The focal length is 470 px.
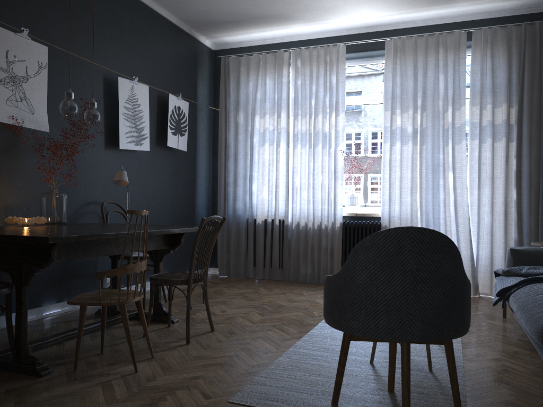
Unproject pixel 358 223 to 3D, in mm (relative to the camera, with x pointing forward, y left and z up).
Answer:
(5398, -1001, -148)

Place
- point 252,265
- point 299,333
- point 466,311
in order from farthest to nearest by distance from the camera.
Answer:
1. point 252,265
2. point 299,333
3. point 466,311

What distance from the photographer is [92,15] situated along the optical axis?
4.11 m

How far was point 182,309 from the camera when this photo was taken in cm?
398

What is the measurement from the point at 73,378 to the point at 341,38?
15.4 ft

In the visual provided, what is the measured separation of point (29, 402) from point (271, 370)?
1155 mm

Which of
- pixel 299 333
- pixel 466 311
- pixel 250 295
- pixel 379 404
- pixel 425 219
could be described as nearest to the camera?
pixel 466 311

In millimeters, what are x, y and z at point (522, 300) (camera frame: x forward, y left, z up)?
(2805, -1498, -536)

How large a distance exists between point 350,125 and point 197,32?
2180mm

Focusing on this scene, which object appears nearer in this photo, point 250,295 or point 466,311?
point 466,311

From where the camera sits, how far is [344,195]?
19.0ft

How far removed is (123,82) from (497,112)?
3.71 meters

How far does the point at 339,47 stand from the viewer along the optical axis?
17.6 feet

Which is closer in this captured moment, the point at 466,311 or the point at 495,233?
the point at 466,311

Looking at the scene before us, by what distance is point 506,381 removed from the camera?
2422mm

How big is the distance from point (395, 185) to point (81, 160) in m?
3.22

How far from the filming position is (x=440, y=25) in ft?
17.1

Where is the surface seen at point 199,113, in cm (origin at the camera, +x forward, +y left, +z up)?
(588, 91, 122)

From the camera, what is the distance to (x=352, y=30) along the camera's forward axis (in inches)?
217

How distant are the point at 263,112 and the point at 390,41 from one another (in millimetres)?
1649

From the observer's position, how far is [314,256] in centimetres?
547

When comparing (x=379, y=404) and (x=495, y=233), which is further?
(x=495, y=233)

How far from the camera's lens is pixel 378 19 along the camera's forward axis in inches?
207
